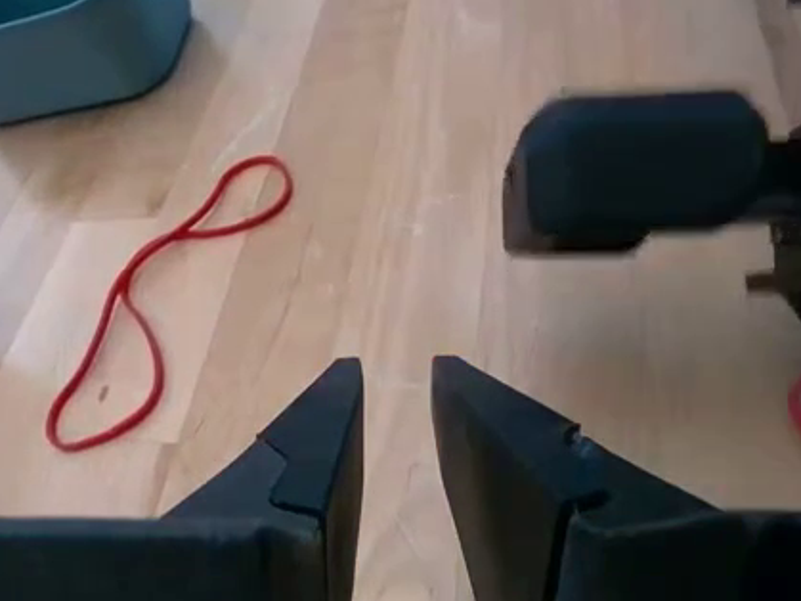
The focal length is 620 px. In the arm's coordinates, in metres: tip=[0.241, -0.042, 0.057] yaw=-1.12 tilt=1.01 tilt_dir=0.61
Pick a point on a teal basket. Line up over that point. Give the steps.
Teal basket: pixel (58, 41)
Going straight down, the gripper lands at: (439, 511)
Gap right in the image ~ -0.152 m
Gap up in the image ~ 0.217 m
Image right, in the arm's axes = (cos(yaw), sin(yaw)) = (cos(-1.12), sin(-1.12)) = (0.436, -0.900)
Image up, in the arm's axes = (-sin(yaw), cos(yaw)) = (0.900, 0.436)
Move = gap right * image right + gap up * image up = -0.152 * (0.436, -0.900) + 0.217 * (0.900, 0.436) = (0.129, 0.231) m
New position = tip + move = (0.241, -0.042) + (0.129, 0.231) = (0.370, 0.189) m
Length of the move = sqrt(0.129**2 + 0.231**2) = 0.265 m
Lined up to begin with (within 0.02 m)? 0.265 >= 0.02, so no
